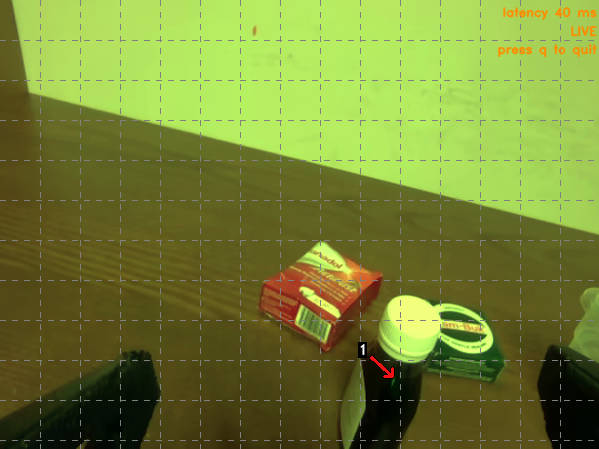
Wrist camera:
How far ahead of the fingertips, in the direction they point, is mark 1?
8 centimeters
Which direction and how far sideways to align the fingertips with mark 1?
right by 3 centimeters
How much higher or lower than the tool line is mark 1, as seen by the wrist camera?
down by 9 centimeters
